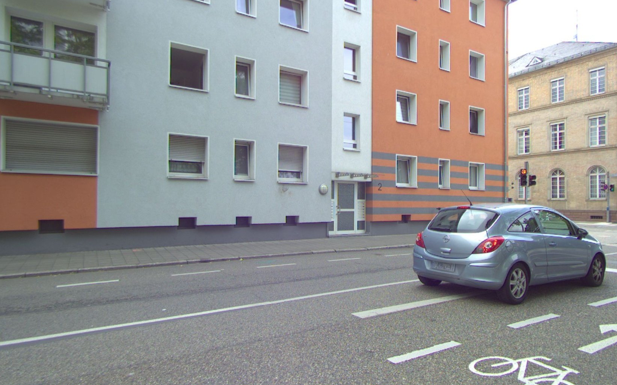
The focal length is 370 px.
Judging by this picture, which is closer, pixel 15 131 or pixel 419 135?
pixel 15 131

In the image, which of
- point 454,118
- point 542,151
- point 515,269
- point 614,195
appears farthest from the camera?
point 542,151

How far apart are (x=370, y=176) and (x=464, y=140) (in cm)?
648

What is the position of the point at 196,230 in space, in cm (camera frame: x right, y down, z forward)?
(-362, 118, 1190)

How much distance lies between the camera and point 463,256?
17.5 ft

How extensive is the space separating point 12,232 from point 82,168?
2271 millimetres

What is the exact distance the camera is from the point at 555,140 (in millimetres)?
34062

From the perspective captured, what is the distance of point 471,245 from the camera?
5441 millimetres

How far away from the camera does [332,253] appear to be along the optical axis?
34.5 feet

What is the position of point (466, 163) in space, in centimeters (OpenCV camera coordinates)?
(799, -142, 1887)

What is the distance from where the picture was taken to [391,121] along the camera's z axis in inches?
636

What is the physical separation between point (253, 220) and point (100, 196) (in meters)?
4.77

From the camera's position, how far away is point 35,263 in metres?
8.16

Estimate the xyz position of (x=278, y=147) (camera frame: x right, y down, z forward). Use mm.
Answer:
(-1099, -1588, 13634)

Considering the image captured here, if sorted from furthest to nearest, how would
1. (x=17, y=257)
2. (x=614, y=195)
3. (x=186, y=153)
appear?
(x=614, y=195) → (x=186, y=153) → (x=17, y=257)

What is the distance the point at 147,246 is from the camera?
35.3ft

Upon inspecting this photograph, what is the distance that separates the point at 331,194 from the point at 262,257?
5.79 meters

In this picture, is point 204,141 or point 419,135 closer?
point 204,141

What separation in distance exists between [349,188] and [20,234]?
438 inches

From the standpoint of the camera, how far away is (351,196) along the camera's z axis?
1559cm

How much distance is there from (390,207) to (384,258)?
6.82m

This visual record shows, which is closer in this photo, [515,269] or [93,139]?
[515,269]

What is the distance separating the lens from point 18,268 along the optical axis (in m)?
7.70
